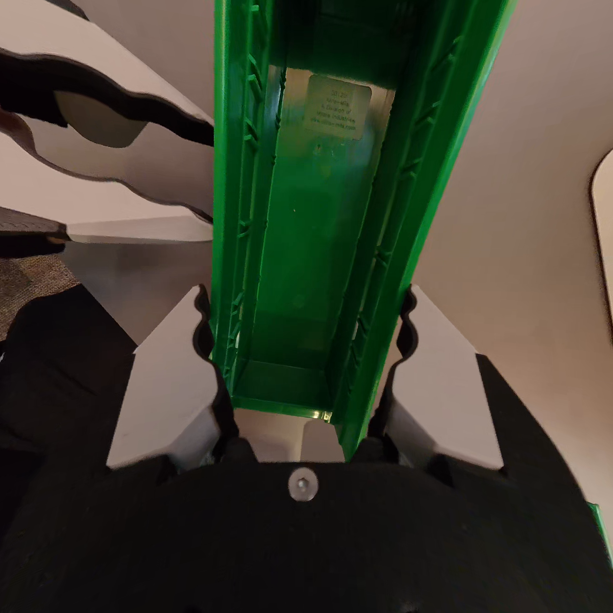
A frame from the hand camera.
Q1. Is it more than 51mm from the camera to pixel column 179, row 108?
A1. yes

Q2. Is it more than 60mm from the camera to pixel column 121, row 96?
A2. yes

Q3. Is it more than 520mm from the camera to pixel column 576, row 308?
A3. no

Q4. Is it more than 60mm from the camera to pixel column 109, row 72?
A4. yes

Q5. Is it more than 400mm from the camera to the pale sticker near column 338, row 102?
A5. no

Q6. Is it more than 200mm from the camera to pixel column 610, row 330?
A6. yes

